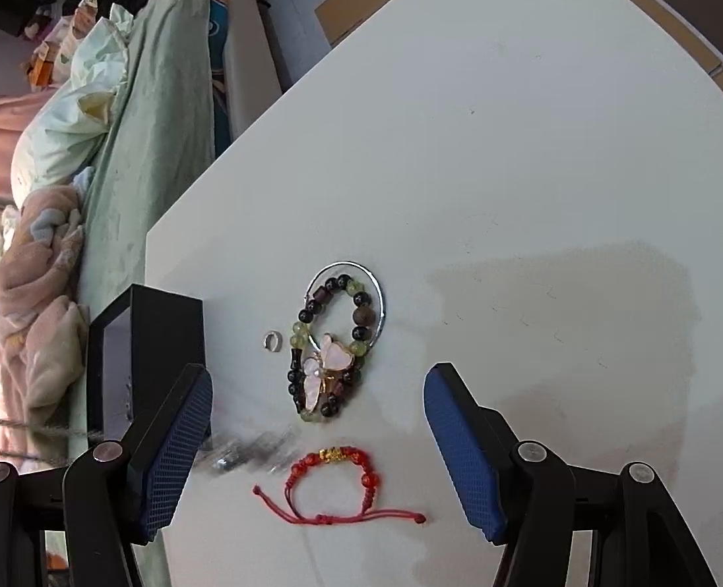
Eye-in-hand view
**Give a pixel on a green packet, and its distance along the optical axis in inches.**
I don't see the green packet anywhere in the frame.

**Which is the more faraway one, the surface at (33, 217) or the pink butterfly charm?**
the surface at (33, 217)

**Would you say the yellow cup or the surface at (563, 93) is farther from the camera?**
I'd need a view that shows the yellow cup, and this one doesn't.

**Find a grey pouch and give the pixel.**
I can't spot any grey pouch.

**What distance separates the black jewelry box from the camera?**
around 9.4 inches

